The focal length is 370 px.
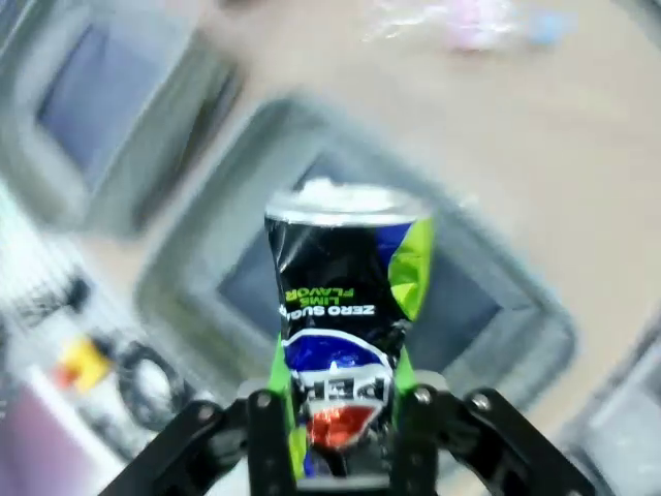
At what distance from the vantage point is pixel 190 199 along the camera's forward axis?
24.4 centimetres

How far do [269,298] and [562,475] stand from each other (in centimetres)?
28.6

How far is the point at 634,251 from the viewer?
0.279m

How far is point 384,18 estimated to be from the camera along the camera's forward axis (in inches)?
11.41

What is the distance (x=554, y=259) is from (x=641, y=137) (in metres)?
0.162

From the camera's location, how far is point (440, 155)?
0.301 meters

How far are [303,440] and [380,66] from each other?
0.974 feet

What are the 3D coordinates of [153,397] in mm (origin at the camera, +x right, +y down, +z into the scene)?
(-280, 222, 517)

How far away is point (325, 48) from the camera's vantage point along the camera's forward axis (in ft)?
0.992

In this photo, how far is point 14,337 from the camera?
23.07 inches

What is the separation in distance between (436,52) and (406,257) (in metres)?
0.261

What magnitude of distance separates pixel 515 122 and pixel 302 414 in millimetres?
294

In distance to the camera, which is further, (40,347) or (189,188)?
(40,347)

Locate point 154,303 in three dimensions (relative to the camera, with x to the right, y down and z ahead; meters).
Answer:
(-0.146, 0.039, 0.286)

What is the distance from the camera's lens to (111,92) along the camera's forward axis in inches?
13.17

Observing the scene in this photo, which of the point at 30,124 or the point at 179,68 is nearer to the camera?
the point at 179,68

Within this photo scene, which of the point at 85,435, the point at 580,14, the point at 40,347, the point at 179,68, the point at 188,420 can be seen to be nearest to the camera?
the point at 188,420

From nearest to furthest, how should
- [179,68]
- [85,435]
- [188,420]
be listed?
[188,420] → [179,68] → [85,435]

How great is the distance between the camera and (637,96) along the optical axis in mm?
257

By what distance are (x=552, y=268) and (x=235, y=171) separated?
28.5cm

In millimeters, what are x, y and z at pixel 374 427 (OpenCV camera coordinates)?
(14, 55, 113)

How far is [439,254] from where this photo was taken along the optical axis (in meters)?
0.300
